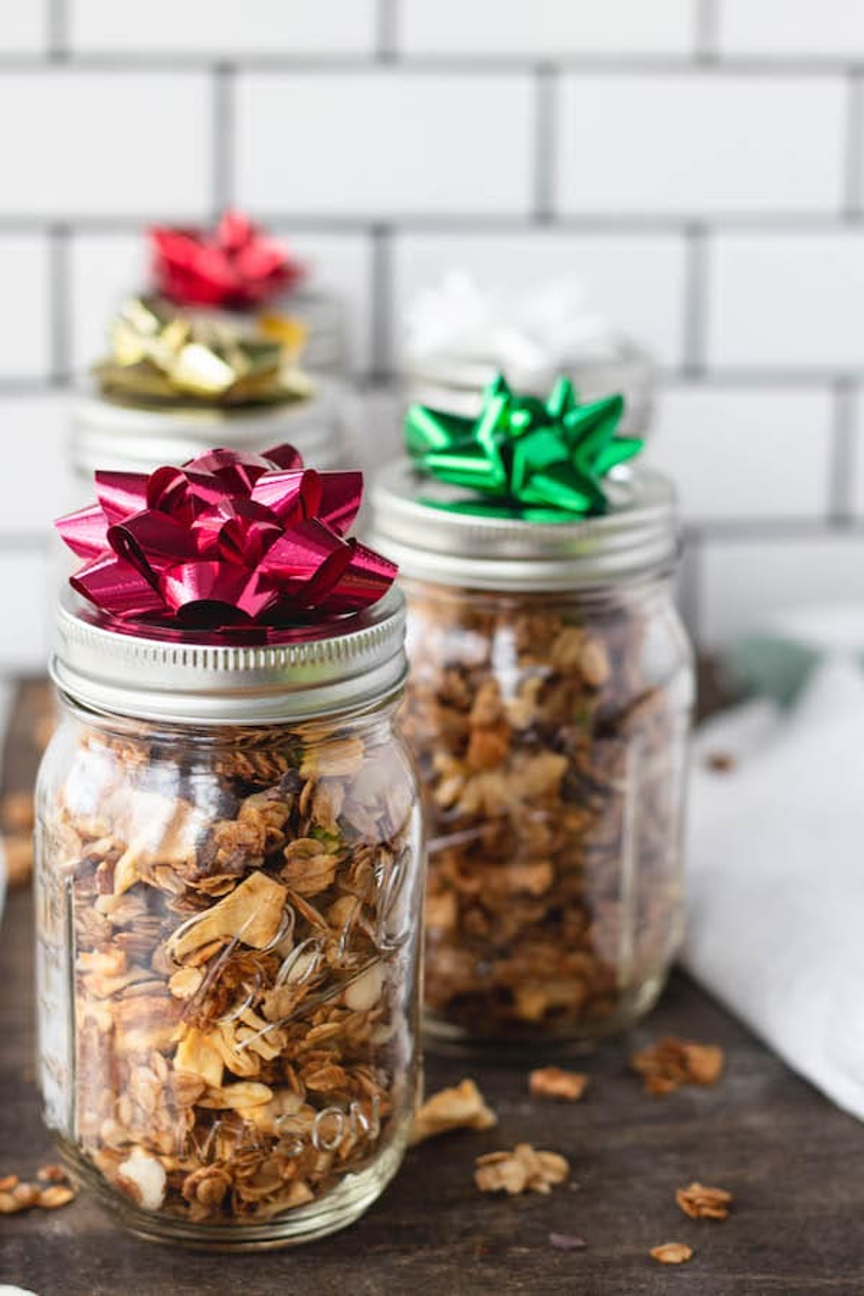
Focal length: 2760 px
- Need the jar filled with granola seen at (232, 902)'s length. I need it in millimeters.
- 162 millimeters
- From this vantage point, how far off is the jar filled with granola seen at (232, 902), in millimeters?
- 554 millimeters
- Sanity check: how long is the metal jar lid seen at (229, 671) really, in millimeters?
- 71 millimeters
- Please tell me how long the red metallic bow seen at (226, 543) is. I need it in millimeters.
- 67 millimeters
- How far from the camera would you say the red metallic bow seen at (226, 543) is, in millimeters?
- 555 millimeters
